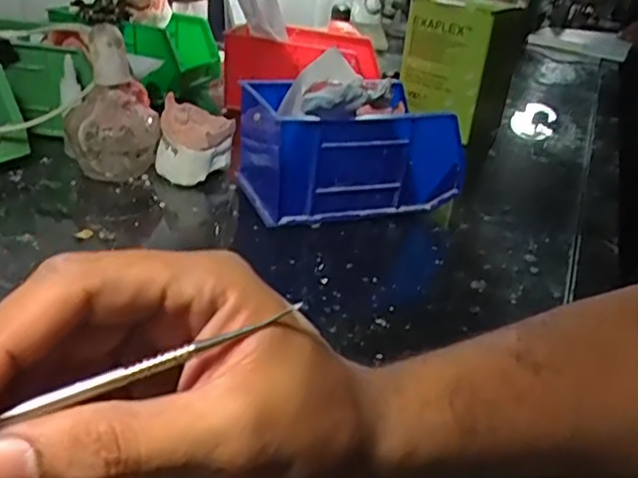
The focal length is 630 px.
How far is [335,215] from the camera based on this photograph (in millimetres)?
497

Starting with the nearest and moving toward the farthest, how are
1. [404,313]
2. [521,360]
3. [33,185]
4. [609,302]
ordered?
[521,360], [609,302], [404,313], [33,185]

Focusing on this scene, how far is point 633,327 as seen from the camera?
28.3cm

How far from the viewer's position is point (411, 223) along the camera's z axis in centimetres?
51.5

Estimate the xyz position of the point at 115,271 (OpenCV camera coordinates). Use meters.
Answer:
(-0.054, 0.009, 0.167)

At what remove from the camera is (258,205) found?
1.646ft

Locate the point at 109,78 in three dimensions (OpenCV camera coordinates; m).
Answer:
(-0.168, -0.129, 0.505)

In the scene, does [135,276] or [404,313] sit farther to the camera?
[404,313]

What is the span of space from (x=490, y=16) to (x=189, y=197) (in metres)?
0.367

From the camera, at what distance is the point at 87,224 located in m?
0.459

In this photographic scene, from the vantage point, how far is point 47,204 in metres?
0.486

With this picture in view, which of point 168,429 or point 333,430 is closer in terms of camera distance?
point 168,429

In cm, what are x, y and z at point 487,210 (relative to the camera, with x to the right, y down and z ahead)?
(14.4, -2.5, 53.9)

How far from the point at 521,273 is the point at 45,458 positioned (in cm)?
37.6

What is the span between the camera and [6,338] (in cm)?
15.0

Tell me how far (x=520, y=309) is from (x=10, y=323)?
0.341 metres

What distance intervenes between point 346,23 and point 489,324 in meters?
0.749

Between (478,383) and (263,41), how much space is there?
0.539 meters

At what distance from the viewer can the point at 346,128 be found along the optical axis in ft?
1.522

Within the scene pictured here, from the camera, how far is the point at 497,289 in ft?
1.425

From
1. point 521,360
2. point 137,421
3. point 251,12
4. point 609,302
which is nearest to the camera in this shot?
point 137,421

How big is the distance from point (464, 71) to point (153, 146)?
0.356m

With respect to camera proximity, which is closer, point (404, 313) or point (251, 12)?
point (404, 313)
